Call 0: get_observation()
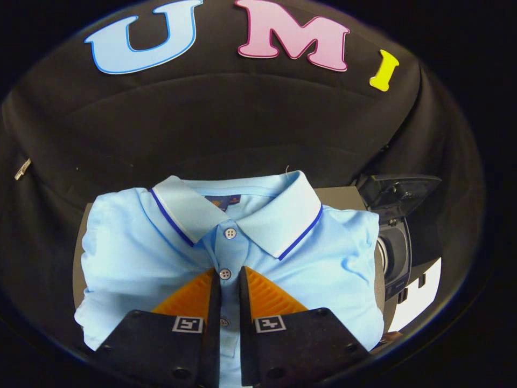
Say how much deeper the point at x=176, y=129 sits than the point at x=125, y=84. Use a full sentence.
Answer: The depth of the point at x=176, y=129 exceeds that of the point at x=125, y=84 by 222 mm.
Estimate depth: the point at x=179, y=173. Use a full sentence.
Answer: The camera's distance to the point at x=179, y=173 comes out to 646 mm.
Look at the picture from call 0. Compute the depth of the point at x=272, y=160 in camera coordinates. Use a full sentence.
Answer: From the lens, the point at x=272, y=160 is about 732 mm away.
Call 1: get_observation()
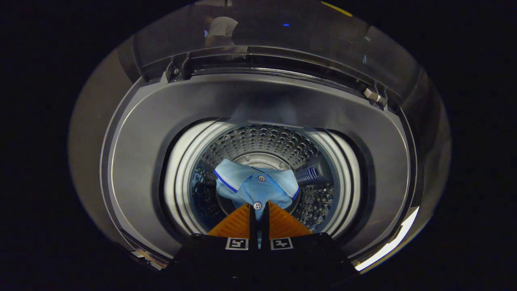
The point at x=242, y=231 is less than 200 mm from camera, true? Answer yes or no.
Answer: Yes
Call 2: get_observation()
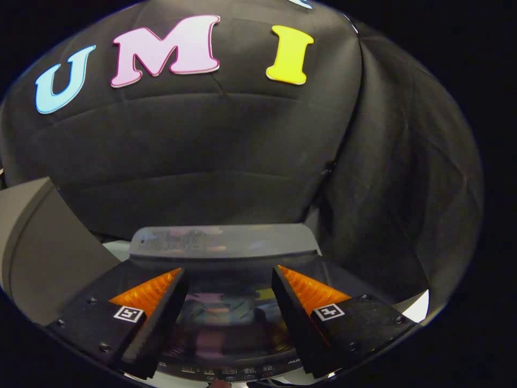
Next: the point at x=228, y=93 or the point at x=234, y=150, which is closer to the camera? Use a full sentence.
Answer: In this photo, of the point at x=228, y=93 and the point at x=234, y=150, the one closer to the camera is the point at x=228, y=93.
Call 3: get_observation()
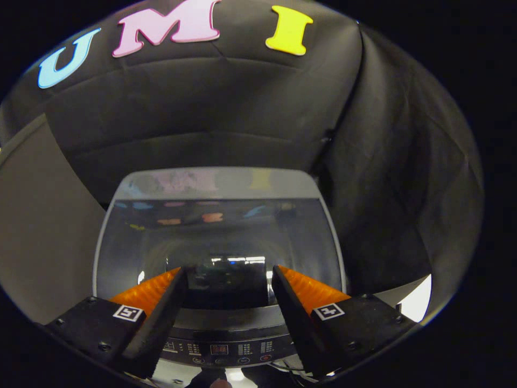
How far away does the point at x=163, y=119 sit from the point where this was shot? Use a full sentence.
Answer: The point at x=163, y=119 appears at a camera distance of 400 mm.
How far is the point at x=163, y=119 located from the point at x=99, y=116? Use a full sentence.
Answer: Taking depth into account, the point at x=163, y=119 and the point at x=99, y=116 are 226 mm apart.
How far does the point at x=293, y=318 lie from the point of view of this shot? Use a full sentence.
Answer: From the lens, the point at x=293, y=318 is about 77 mm away.
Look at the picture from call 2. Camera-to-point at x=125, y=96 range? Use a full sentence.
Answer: The distance between the lens and the point at x=125, y=96 is 279 mm.
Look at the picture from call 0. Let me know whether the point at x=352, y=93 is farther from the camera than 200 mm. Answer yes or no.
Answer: Yes
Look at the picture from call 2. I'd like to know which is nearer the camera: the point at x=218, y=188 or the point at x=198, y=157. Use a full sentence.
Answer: For the point at x=218, y=188 versus the point at x=198, y=157, closer to the camera is the point at x=198, y=157.
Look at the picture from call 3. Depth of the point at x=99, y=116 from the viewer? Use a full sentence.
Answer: The point at x=99, y=116 appears at a camera distance of 291 mm.
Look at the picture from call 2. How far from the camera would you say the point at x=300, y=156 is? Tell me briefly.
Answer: The depth of the point at x=300, y=156 is 581 mm.
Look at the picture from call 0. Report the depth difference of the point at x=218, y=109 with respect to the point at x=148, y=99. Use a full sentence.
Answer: The distance from the camera to the point at x=218, y=109 exceeds that to the point at x=148, y=99 by 129 mm.
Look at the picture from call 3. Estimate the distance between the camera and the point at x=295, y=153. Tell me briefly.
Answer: The point at x=295, y=153 is at a depth of 635 mm.
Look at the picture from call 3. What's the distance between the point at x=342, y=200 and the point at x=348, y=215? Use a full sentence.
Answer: The 3D distance between the point at x=342, y=200 and the point at x=348, y=215 comes to 70 mm.
